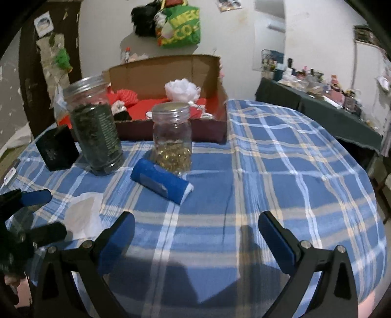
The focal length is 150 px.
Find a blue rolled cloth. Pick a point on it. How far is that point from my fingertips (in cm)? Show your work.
Where the fingertips would meet: at (196, 211), depth ≈ 12.9 cm
Blue rolled cloth: at (161, 181), depth ≈ 15.3 cm
Forward = object depth − fingertip depth = 15.3 − 12.9 = 2.4 cm
Right of the fingertips ≈ -3.7 cm
Down from the fingertips ≈ -2.5 cm
Total distance = √(forward² + right² + down²) = √(2.4² + (-3.7)² + (-2.5)²) = 5.1 cm
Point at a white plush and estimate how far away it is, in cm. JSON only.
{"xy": [182, 89], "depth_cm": 32.3}
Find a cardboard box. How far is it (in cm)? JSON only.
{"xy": [152, 77], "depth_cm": 38.1}
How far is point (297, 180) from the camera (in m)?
0.16
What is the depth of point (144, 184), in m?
0.16
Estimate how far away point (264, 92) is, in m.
1.00
